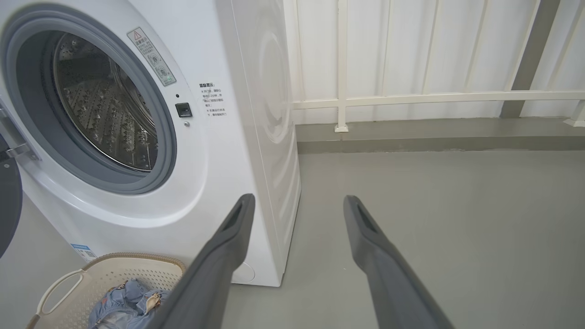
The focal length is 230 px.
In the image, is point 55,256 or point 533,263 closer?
point 533,263

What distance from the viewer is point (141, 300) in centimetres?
45.4

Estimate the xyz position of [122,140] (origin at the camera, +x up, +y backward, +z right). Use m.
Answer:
(0.058, -0.553, -0.428)

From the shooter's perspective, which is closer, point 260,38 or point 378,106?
point 260,38

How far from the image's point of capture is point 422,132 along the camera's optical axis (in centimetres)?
104.1

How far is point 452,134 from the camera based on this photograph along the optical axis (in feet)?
3.252

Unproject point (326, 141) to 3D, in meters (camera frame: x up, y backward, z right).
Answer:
(0.103, -1.052, 0.156)

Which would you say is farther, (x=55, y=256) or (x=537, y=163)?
(x=537, y=163)

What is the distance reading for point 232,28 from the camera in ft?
0.943

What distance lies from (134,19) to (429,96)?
3.631ft

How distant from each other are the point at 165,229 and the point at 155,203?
0.059 metres

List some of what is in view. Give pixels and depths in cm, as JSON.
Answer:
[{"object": "basket", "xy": [137, 257], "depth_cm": 51.6}]

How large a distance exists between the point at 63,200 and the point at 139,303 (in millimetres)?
282

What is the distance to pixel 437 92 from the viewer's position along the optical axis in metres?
1.029

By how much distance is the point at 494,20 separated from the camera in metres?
0.857

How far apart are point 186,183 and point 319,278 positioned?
15.33 inches

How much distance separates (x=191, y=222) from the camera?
44.5cm

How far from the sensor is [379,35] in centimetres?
92.8
